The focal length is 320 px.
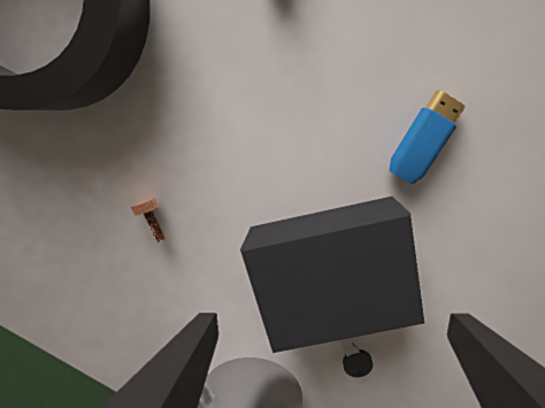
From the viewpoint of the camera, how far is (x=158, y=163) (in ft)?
0.560

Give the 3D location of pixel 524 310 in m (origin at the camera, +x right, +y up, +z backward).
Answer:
(0.154, -0.066, -0.173)

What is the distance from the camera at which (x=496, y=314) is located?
0.175 meters

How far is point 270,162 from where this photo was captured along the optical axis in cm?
16.5

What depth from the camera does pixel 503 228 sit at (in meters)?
0.161

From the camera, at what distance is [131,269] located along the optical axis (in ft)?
0.620

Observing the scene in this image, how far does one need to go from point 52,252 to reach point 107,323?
0.051 metres

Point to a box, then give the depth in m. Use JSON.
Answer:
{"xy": [335, 274], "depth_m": 0.143}

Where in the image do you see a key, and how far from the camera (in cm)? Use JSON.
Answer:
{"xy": [355, 360], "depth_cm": 18.8}

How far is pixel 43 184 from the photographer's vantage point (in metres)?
0.180

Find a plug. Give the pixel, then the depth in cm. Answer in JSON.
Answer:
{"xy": [425, 137], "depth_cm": 14.3}

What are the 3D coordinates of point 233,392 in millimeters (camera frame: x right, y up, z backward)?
(-20, -105, -174)

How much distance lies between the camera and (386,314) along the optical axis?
0.146m

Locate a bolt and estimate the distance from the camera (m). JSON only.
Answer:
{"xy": [150, 216], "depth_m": 0.171}

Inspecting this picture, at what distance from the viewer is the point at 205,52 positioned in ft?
0.505
